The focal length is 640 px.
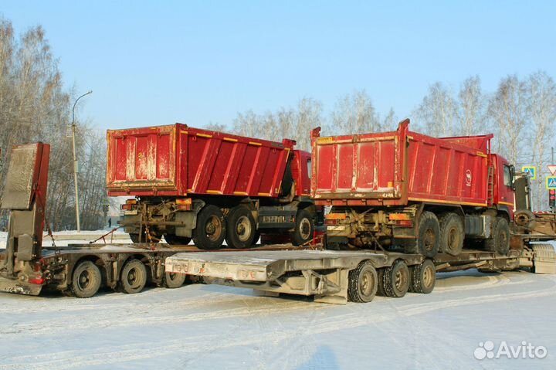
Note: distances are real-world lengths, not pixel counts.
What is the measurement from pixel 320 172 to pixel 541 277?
7448 mm

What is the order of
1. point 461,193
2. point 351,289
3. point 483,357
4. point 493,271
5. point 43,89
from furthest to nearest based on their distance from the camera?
point 43,89, point 493,271, point 461,193, point 351,289, point 483,357

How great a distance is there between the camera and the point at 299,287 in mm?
9945

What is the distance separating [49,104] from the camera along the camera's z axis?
42.9m

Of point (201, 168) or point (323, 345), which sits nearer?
point (323, 345)

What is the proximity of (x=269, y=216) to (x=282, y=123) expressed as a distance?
45.8 meters

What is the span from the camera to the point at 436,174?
1311 centimetres

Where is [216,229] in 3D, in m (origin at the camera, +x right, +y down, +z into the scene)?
(-1.44, 1.05, 14.88)

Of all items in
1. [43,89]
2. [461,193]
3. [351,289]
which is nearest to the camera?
[351,289]

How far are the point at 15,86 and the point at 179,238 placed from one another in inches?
1121

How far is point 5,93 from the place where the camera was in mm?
38094

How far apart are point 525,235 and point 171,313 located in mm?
11366

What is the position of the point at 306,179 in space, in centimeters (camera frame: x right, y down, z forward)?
(78, -15, 1758)

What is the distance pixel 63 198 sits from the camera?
43188mm

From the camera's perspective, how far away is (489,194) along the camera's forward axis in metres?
15.4

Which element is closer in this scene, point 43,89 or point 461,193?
point 461,193

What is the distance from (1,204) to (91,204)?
130 feet

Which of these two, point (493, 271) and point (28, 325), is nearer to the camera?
point (28, 325)

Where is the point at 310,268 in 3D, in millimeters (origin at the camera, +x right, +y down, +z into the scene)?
(510, 1296, 9891)

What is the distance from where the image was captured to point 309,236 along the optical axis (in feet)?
57.1

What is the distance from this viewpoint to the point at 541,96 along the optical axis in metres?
45.2

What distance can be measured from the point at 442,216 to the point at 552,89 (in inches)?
1409

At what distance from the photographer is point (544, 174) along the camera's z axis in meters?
51.4
